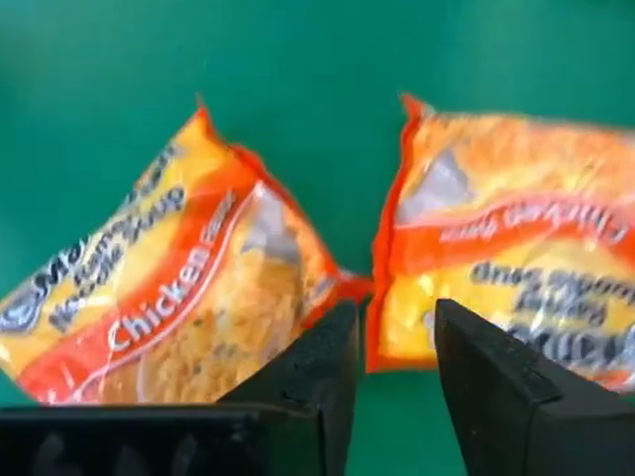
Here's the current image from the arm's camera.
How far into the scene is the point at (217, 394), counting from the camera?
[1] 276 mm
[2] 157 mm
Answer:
2
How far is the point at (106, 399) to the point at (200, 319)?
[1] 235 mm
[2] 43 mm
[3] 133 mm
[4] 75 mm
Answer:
2
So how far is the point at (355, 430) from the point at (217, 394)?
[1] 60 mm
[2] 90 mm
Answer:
1
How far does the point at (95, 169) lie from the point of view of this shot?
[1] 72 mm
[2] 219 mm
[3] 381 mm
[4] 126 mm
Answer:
2
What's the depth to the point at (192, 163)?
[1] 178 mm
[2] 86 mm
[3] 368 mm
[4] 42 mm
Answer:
1
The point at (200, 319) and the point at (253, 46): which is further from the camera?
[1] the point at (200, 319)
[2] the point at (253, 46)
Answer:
2
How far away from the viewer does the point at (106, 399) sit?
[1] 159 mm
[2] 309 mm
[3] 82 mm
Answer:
1
